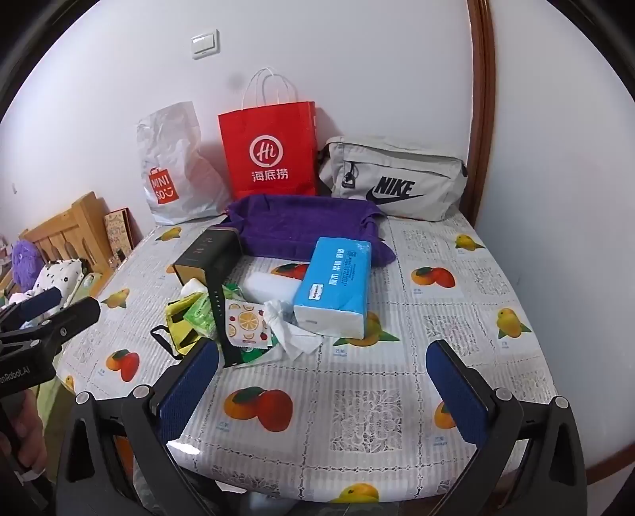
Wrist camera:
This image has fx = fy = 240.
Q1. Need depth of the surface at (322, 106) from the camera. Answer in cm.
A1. Estimated at 56.7 cm.

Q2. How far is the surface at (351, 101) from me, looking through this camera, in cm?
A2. It's about 55.5 cm away.

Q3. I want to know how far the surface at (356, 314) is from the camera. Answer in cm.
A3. Roughly 28.8 cm.

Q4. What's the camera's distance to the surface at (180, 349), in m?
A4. 0.276 m, roughly.

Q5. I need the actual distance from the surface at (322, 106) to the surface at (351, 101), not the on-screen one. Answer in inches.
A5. 3.2 in

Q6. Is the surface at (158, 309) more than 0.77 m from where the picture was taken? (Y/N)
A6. N

